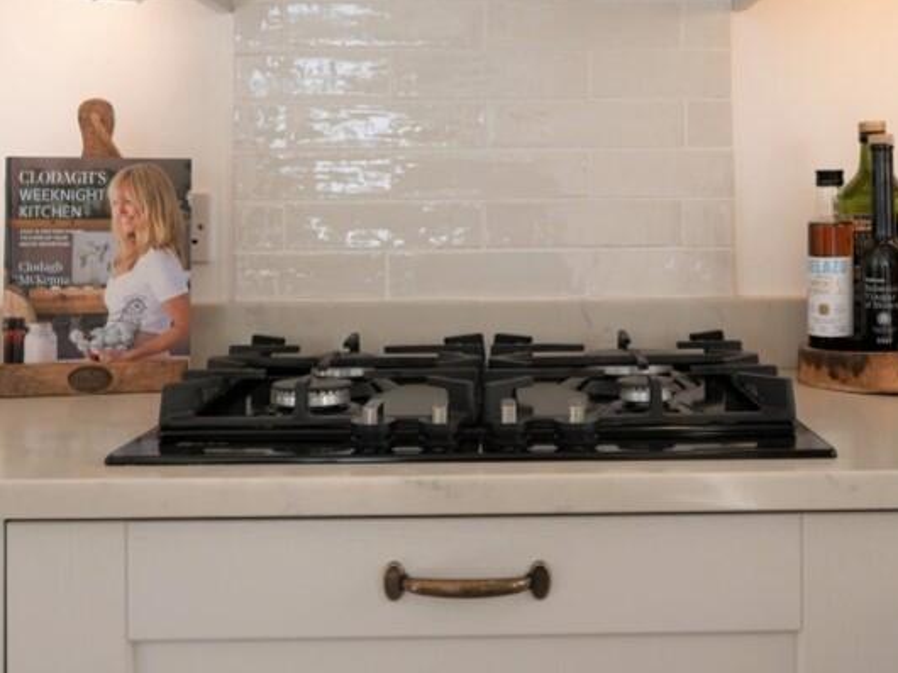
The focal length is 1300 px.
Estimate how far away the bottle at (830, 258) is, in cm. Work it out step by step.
Edges: (830, 169), (830, 349)
Physical span ≈ 20.1 cm
Span in the image = 349 - 169 = 180 px
Depth = focal length × physical span / span in the image = 1300 × 20.1 / 180 = 145.2 cm
